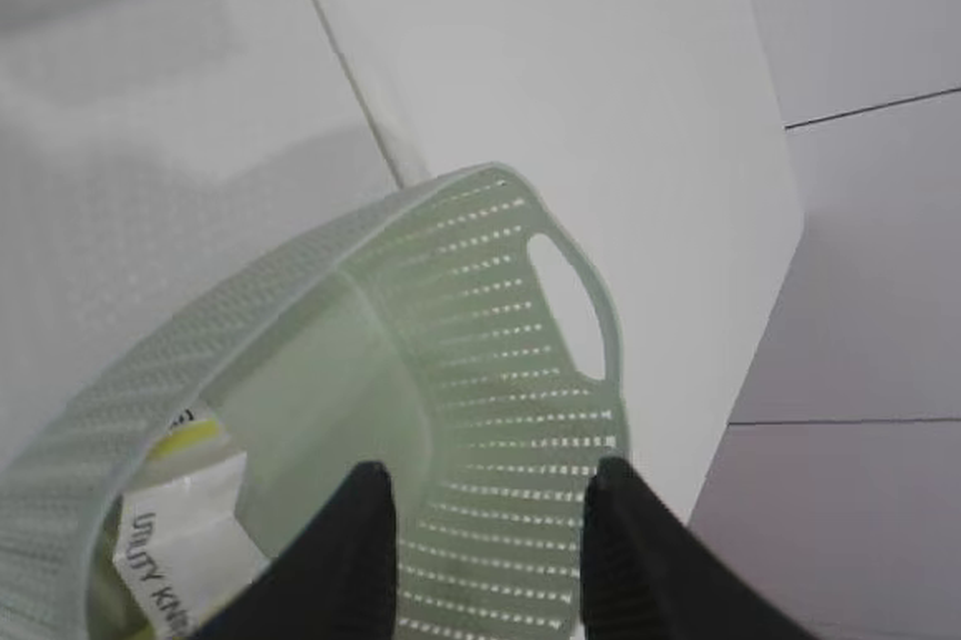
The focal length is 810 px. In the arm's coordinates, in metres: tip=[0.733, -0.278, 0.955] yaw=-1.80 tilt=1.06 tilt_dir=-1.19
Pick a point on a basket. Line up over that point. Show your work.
Basket: pixel (393, 337)
Going straight down, the gripper lands at: (130, 460)
Error right in the picture: about 0.169 m
Error up in the picture: about 0.036 m
Picture right, in the arm's axes = (cos(yaw), sin(yaw)) = (cos(-1.80), sin(-1.80)) = (-0.227, -0.974)
Picture up, in the arm's axes = (-sin(yaw), cos(yaw)) = (0.974, -0.227)
Move = error right * picture right + error up * picture up = 0.169 * (-0.227, -0.974) + 0.036 * (0.974, -0.227) = (-0.003, -0.173) m
New position = tip + move = (0.733, -0.278) + (-0.003, -0.173) = (0.730, -0.451) m
Length of the move = sqrt((-0.003)^2 + (-0.173)^2) = 0.173 m
Lined up already (within 0.02 m)? 0.173 >= 0.02, so no
